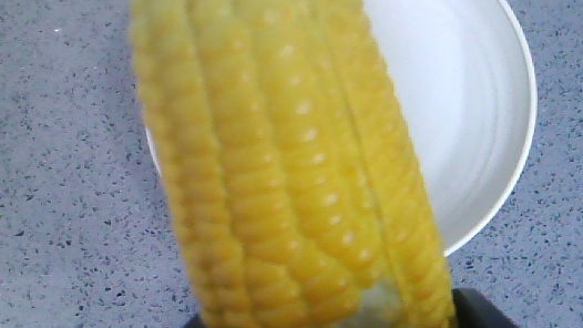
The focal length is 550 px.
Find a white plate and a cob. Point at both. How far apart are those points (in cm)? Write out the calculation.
White plate: pixel (449, 34), depth: about 29.7 cm
Cob: pixel (308, 239), depth: about 8.3 cm
Difference in the image plane: about 11.2 cm
Depth difference = 29.7 - 8.3 = 21.4 cm
Straight-line distance = sqrt(difference in the image plane^2 + depth difference^2) = sqrt(11.2^2 + 21.4^2) = 24.2 cm
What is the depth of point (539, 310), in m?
0.275
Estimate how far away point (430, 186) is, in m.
0.283
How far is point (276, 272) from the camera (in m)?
0.084
